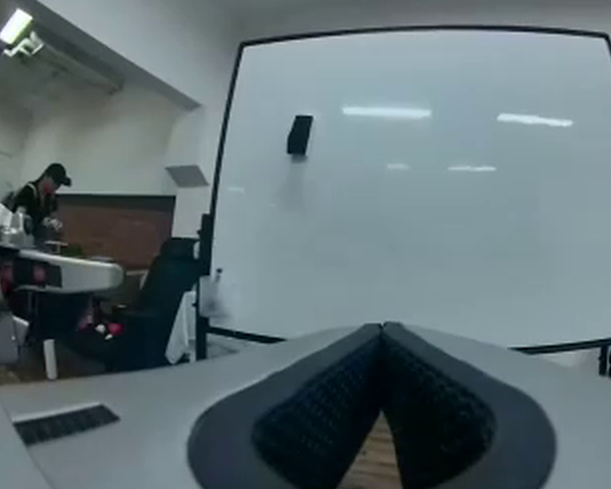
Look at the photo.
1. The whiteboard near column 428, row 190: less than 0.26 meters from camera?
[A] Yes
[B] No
[B]
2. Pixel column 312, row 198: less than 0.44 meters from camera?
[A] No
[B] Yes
[A]
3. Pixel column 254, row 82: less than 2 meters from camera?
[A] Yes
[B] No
[A]
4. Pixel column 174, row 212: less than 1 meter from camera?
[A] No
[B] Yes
[A]
